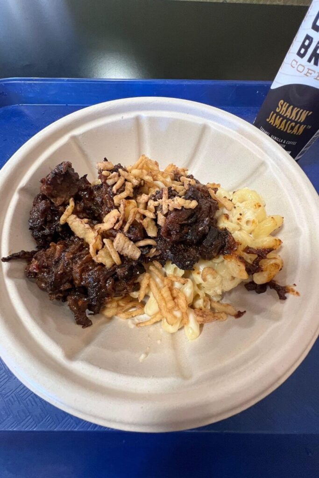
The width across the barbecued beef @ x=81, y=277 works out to forty-six millimetres.
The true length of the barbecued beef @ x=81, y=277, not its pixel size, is sixty-six millimetres.
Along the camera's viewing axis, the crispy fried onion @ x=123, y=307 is two hundred twenty-nine millimetres out.
